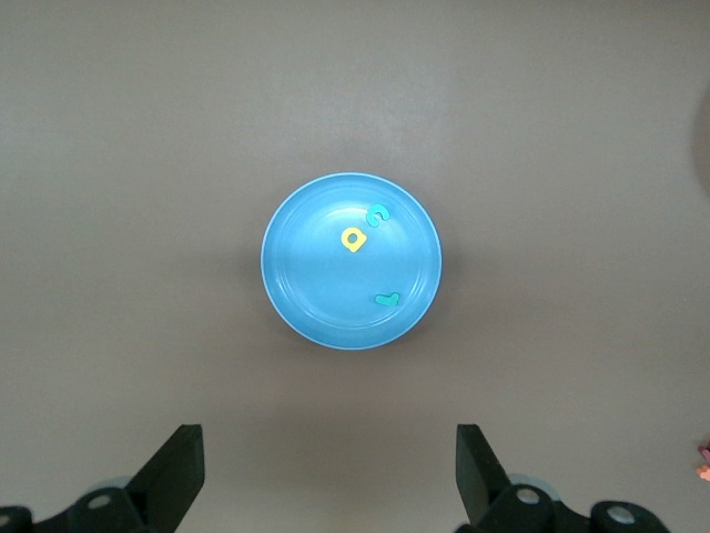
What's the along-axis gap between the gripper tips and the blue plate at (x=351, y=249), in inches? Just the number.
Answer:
12.8
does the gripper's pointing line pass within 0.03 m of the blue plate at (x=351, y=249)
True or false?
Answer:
False.
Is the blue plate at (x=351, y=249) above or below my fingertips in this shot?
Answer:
Above.
